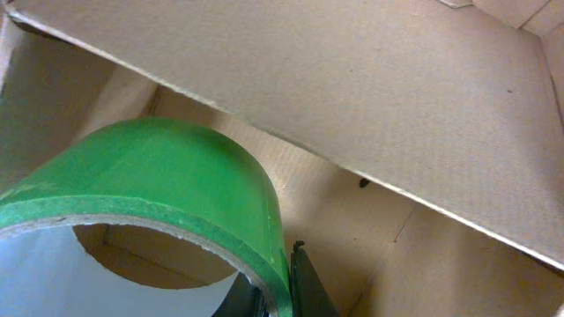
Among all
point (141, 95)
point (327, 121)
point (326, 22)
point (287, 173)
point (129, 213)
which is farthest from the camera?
point (287, 173)

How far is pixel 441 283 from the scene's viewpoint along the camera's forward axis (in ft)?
0.467

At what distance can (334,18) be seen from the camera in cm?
11.1

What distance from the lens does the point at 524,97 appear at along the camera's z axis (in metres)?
0.123

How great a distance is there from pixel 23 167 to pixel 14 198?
53 millimetres

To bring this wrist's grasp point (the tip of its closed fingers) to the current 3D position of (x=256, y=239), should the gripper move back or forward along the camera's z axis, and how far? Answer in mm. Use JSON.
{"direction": "back", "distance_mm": 22}

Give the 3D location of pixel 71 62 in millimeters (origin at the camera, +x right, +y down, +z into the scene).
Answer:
(-72, -33, 99)

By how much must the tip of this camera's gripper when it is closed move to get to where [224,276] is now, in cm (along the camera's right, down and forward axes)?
(-3.8, 4.8, 10.5)

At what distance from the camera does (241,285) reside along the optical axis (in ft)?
0.224

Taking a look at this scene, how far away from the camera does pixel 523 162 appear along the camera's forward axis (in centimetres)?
10.3

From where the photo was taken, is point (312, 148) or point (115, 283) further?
point (115, 283)

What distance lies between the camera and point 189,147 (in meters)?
0.088

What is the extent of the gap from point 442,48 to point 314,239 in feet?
0.438

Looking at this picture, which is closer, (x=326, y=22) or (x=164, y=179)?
(x=164, y=179)

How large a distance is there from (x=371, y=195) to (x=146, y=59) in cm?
15.4

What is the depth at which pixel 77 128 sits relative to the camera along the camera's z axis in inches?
4.66

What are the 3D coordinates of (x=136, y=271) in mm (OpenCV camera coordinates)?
(-97, 77, 192)

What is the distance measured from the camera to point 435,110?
4.04 inches

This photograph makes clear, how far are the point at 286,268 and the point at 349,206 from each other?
115 millimetres

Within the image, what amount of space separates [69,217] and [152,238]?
0.146 metres

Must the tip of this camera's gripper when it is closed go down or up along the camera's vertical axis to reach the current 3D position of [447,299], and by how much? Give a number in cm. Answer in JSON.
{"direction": "down", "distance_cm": 3.3}

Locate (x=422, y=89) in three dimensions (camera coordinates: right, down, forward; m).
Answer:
(0.053, -0.026, 0.106)

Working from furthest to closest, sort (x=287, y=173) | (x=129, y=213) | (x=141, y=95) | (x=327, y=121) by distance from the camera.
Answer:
1. (x=287, y=173)
2. (x=141, y=95)
3. (x=327, y=121)
4. (x=129, y=213)

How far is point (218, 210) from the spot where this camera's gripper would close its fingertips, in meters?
0.036

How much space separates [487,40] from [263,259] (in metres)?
0.149

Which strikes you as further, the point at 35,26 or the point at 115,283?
the point at 115,283

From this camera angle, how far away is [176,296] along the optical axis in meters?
0.128
